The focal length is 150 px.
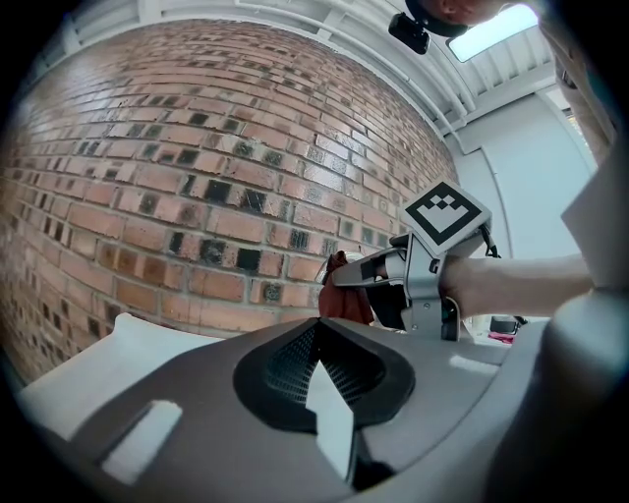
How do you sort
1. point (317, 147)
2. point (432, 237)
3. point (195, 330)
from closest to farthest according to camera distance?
point (432, 237) < point (195, 330) < point (317, 147)

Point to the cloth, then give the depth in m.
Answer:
(346, 298), 0.175 m

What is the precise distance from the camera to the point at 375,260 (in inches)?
6.06

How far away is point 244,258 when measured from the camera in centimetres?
27.8

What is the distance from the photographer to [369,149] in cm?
46.3

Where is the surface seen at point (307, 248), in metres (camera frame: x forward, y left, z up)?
(0.338, 0.019, 0.003)

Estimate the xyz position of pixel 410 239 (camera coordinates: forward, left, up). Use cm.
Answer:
(12.0, -8.6, 0.9)

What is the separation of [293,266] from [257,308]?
0.117 metres

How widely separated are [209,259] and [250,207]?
13.3 centimetres

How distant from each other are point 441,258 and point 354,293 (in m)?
0.108

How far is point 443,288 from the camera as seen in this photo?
0.331 ft

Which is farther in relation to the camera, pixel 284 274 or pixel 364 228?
pixel 364 228

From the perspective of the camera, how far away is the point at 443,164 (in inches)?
34.80

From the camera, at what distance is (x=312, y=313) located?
0.329m

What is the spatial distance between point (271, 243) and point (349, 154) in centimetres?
36.9

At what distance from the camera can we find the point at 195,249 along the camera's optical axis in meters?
0.239

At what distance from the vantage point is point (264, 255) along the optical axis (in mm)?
296
